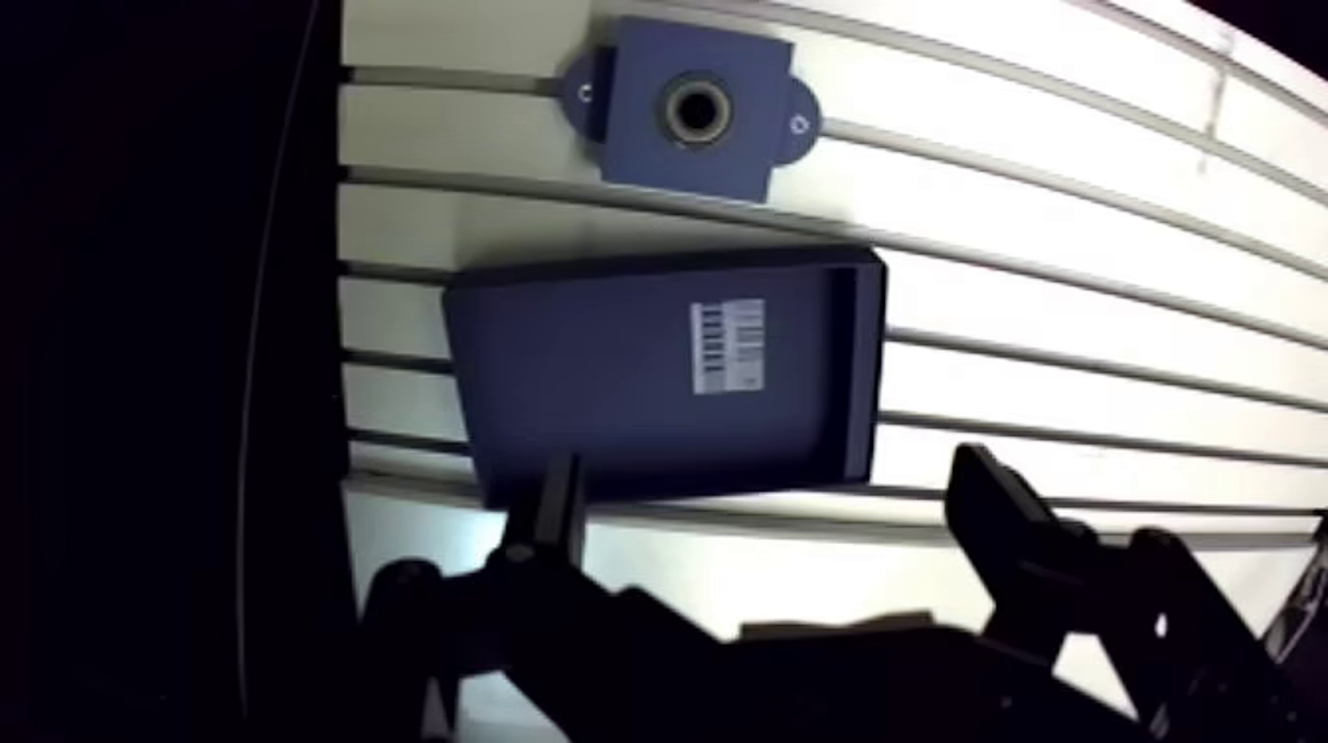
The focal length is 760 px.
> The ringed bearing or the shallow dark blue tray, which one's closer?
It's the ringed bearing.
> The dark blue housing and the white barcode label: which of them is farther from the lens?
The white barcode label is the farther one.
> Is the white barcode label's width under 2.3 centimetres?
No.
